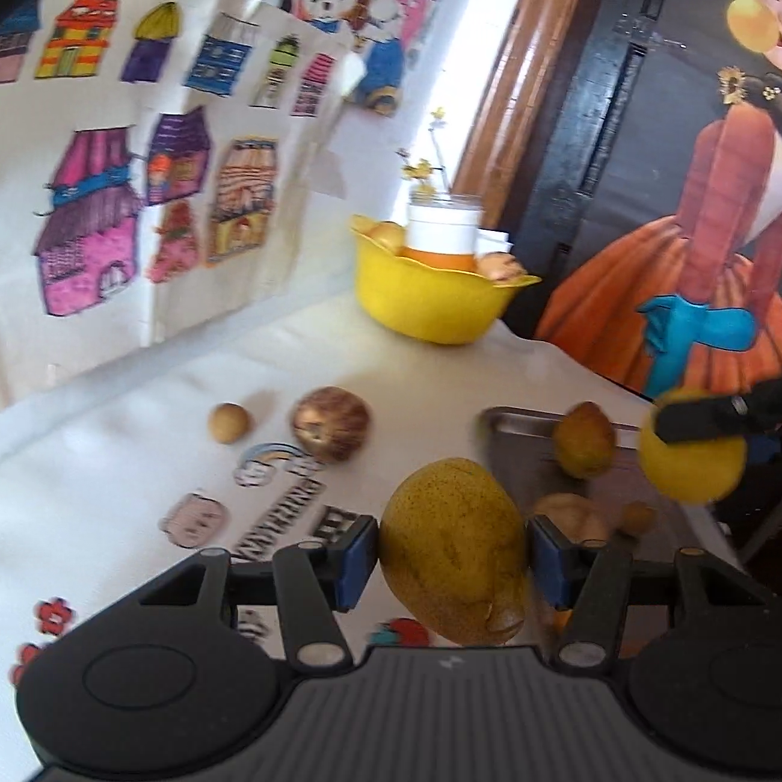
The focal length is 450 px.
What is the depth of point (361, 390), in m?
0.368
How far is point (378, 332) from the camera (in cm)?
46.8
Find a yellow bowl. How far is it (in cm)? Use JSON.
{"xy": [422, 302], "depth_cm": 43.0}
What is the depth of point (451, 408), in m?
0.387
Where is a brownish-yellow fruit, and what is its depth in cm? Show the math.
Position in the image: (586, 438)
Edges: (564, 417), (607, 470)
Apparent size = √((607 - 564)² + (470 - 417)²) = 68 px
Actual size ≈ 5.3 cm
Distance = focal length × actual size / apparent size = 450 × 5.3 / 68 = 35.1 cm
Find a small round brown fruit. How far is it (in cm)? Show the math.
Position in the image: (332, 419)
Edges: (305, 396), (358, 449)
Apparent size = √((358 - 305)² + (449 - 396)²) = 75 px
Actual size ≈ 4.7 cm
Distance = focal length × actual size / apparent size = 450 × 4.7 / 75 = 28.2 cm
